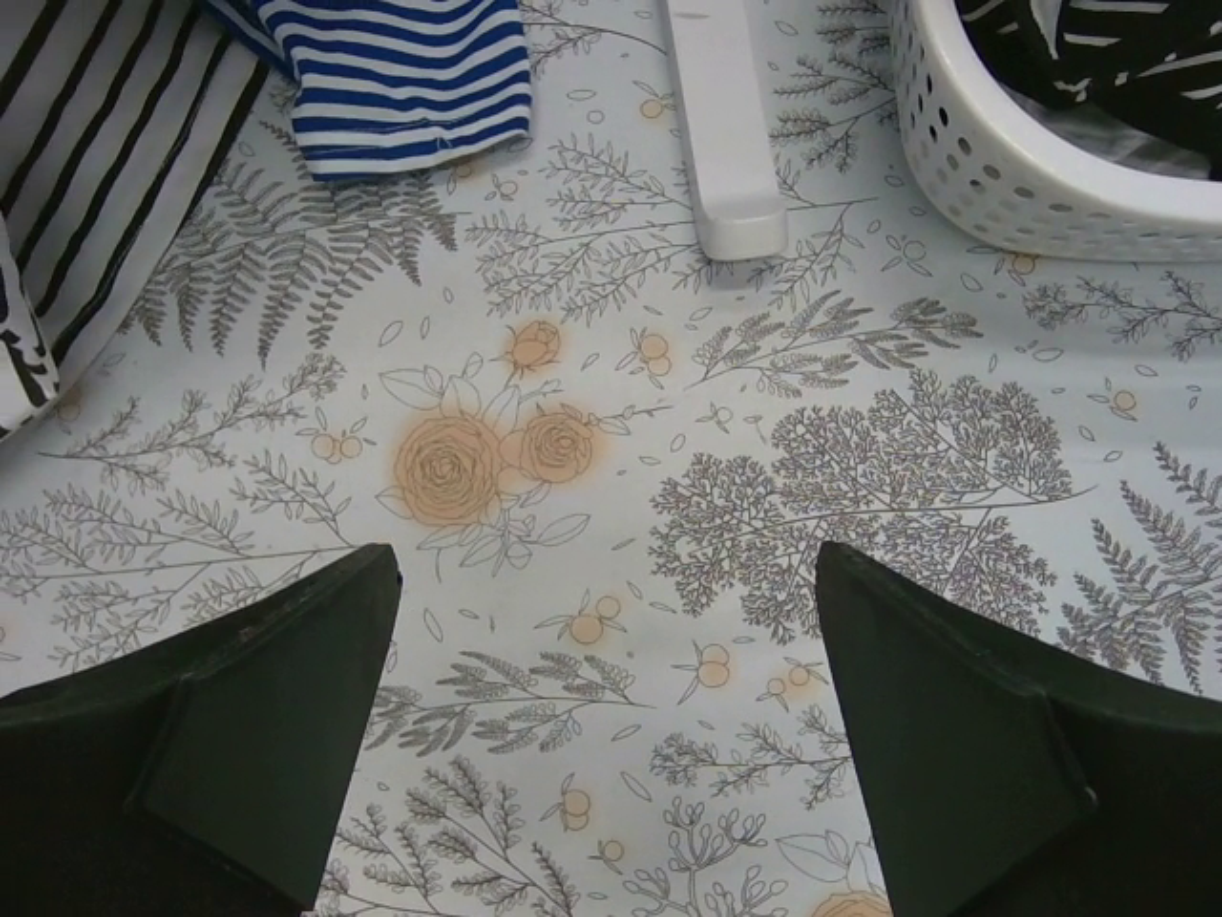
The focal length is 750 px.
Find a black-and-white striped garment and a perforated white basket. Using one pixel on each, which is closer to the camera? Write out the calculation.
Black-and-white striped garment: at (125, 94), depth ~ 30.0 cm
Perforated white basket: at (1066, 190), depth ~ 19.6 cm
Depths: 19.6 < 30.0
Closer: perforated white basket
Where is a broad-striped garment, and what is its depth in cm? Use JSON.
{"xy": [413, 85], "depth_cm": 28.9}
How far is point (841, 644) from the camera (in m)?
0.13
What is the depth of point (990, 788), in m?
0.08
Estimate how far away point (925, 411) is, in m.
0.28
